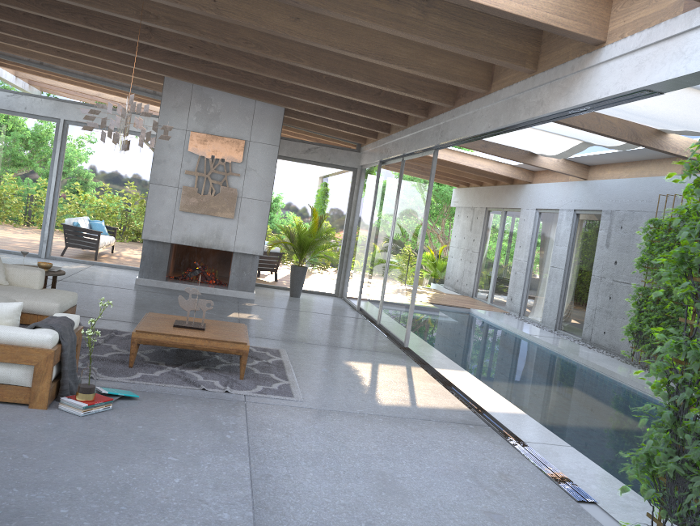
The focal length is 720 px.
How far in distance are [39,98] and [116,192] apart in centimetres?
223

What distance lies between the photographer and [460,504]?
4400 millimetres

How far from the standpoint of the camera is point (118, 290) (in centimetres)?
1115

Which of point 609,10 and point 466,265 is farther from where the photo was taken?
point 466,265

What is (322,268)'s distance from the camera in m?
13.4

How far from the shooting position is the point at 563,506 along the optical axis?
4.62m

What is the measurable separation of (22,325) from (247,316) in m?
3.49

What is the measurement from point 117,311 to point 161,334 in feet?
9.93

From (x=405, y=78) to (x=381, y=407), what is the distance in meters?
3.99

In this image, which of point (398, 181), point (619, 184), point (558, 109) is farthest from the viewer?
point (619, 184)

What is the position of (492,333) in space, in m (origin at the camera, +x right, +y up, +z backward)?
(2.62, -1.30, -13.18)

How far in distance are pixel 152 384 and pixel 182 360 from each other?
1.02m

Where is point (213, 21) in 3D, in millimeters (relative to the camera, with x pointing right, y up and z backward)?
(-1525, 2701, -7980)

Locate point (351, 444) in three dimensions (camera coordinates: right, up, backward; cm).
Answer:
(1, -132, -525)

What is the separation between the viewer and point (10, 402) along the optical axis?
16.6 ft

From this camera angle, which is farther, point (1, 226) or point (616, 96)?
point (1, 226)

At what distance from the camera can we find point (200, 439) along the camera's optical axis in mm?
4866

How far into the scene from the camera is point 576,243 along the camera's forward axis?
14171 mm

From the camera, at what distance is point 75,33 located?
9944 millimetres

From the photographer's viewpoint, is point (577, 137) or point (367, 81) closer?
point (367, 81)

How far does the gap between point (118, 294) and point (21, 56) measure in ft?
17.9

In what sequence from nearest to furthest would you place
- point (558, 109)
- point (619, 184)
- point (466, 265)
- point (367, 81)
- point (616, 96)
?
1. point (616, 96)
2. point (558, 109)
3. point (367, 81)
4. point (619, 184)
5. point (466, 265)

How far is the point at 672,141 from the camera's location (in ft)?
32.1
